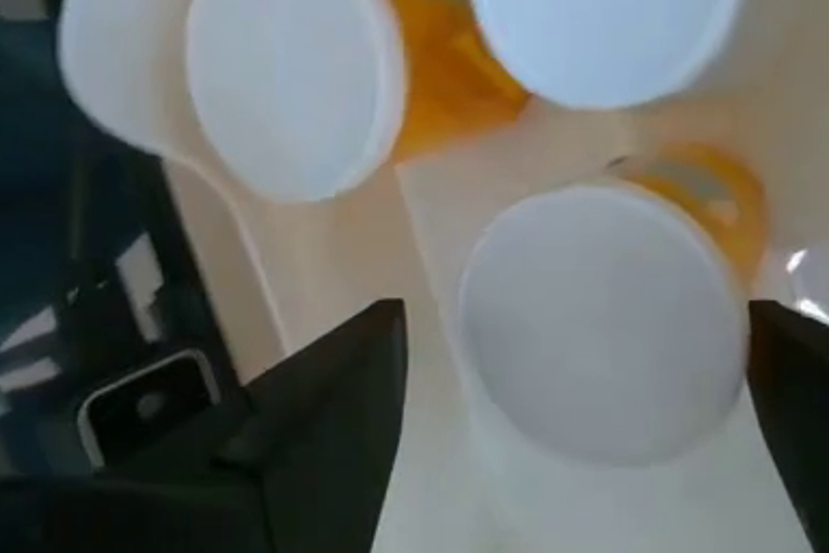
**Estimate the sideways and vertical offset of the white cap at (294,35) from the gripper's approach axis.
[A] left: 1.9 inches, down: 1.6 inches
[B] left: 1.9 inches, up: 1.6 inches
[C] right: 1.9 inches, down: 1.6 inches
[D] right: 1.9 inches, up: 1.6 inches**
B

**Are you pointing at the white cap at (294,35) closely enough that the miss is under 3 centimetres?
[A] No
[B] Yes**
A

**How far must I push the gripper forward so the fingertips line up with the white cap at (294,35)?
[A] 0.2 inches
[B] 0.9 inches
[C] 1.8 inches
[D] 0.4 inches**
B

